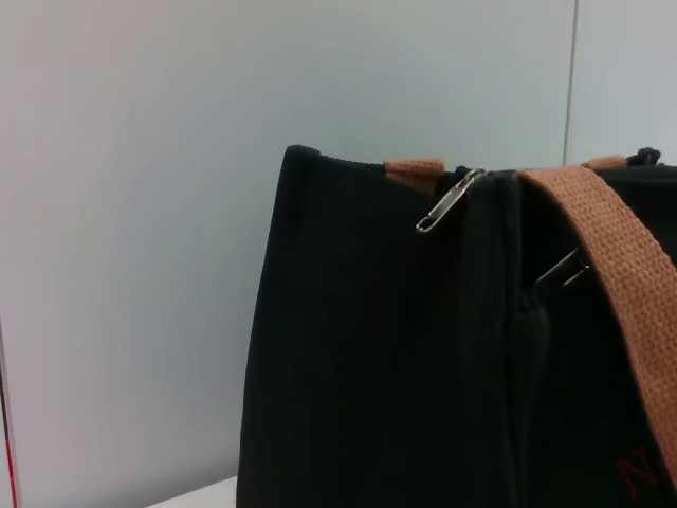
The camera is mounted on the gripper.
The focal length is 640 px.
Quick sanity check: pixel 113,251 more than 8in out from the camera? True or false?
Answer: true
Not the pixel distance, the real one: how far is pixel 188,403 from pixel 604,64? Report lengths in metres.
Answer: about 0.445m
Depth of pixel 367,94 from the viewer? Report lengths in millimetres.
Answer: about 450mm
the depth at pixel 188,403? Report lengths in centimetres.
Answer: about 46.0cm
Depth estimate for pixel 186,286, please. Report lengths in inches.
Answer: about 17.2in
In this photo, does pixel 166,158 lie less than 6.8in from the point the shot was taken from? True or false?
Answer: false
